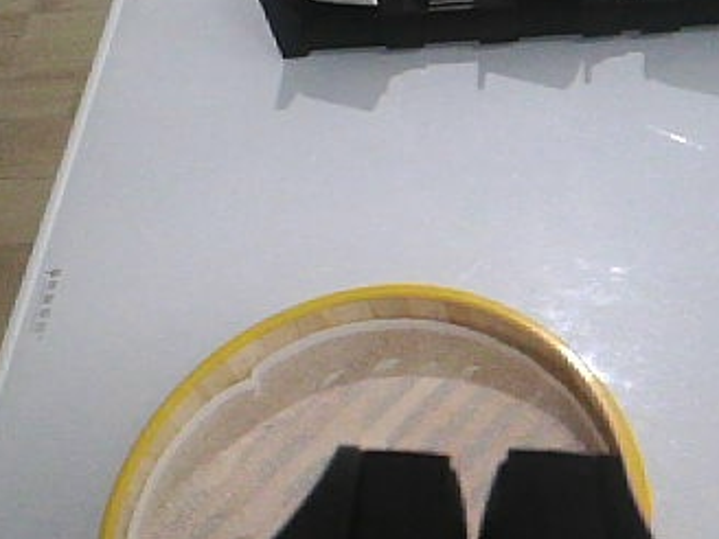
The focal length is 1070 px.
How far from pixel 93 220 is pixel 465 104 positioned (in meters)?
0.22

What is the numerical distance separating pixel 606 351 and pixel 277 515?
6.78 inches

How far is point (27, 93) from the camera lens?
1986mm

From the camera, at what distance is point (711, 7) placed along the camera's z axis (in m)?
0.60

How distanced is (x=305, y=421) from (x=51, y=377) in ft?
0.51

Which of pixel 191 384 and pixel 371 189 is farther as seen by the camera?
pixel 371 189

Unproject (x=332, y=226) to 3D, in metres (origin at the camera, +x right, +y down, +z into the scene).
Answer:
(-0.015, -0.023, 0.592)

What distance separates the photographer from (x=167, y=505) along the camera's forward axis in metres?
0.48

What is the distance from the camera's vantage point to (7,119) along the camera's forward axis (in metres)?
1.95

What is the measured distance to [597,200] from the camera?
1.835 feet

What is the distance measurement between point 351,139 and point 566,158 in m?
0.13

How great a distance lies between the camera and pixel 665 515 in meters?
0.46

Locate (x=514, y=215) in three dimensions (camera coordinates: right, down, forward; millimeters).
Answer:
(82, -29, 567)

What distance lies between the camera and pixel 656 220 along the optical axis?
1.783ft

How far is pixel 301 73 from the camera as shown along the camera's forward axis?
0.66 metres

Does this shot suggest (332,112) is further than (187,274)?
Yes

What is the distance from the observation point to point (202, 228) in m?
0.61

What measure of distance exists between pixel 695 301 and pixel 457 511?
438 millimetres

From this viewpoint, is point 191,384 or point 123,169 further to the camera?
point 123,169

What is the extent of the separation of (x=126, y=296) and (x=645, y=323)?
27.6cm

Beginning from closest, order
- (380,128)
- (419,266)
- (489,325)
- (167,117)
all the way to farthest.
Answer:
(489,325), (419,266), (380,128), (167,117)

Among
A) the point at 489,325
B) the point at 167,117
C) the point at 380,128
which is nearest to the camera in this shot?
the point at 489,325

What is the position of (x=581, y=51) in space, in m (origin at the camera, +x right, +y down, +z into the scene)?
(0.130, -0.128, 0.621)
